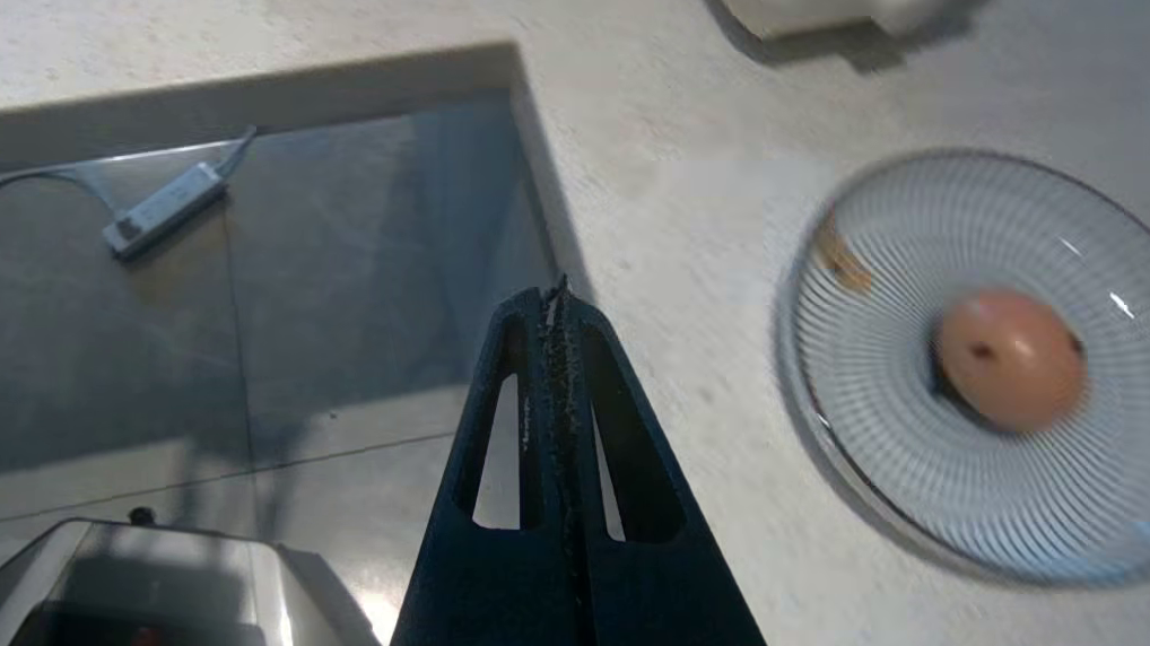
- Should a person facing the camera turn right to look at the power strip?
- Yes.
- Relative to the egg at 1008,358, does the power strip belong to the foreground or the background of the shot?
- The background.
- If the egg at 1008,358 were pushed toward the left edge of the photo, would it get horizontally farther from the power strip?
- No.
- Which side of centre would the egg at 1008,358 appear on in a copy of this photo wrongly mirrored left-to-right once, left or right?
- Left.
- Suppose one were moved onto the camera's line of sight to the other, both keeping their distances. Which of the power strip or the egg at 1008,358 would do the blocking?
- The egg.
